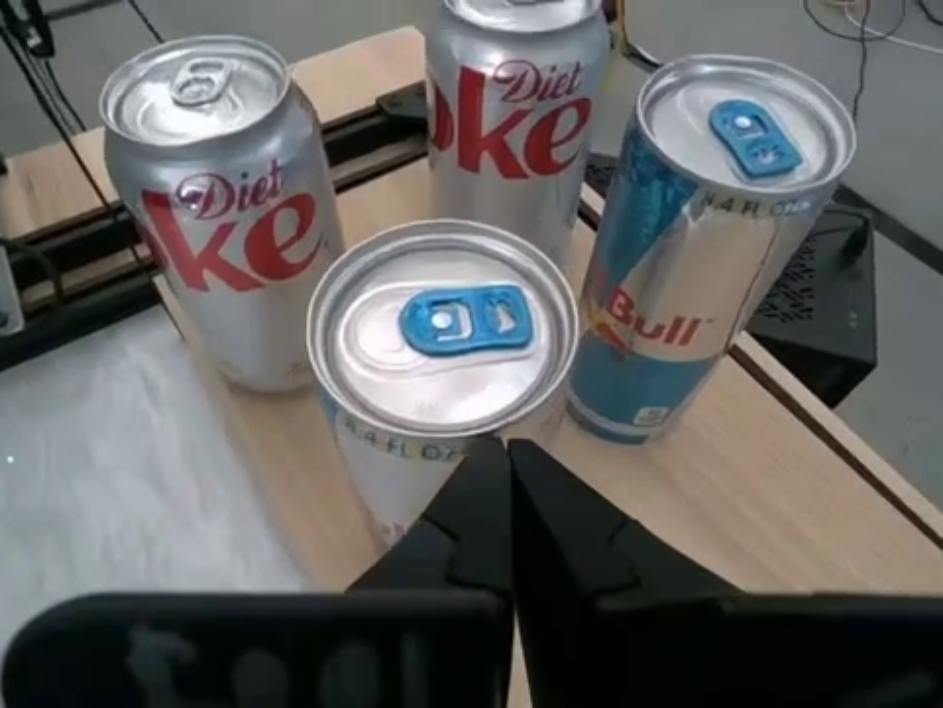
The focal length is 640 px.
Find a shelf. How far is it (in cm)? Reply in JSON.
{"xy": [871, 494], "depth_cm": 24.4}
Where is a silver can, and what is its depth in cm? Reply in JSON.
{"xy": [439, 354], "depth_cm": 13.6}
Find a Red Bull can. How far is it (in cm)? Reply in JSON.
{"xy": [704, 244], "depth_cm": 16.0}
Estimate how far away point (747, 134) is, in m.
0.16
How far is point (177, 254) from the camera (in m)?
0.20
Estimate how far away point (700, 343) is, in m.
0.19
